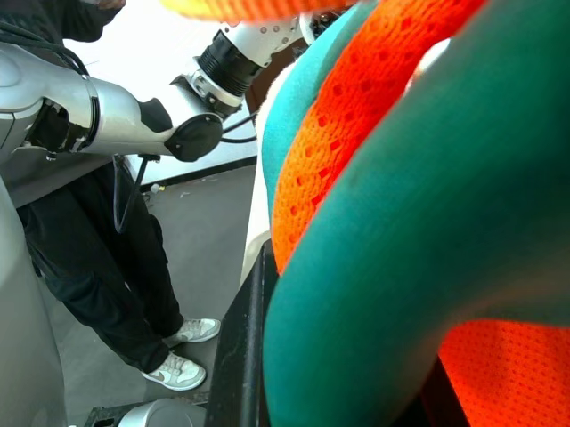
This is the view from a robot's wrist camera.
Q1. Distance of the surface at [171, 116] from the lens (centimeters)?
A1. It's 33.7 centimeters away.

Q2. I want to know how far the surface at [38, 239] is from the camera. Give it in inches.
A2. It's roughly 29.8 inches from the lens.

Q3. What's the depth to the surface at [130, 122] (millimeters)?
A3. The surface at [130, 122] sits about 310 millimeters away.

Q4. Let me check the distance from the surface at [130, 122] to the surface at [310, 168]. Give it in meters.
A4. I'd say 0.292 meters.

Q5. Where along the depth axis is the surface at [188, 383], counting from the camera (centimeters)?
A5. Maybe 94.9 centimeters.

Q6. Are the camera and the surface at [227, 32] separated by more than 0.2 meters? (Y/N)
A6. Y.

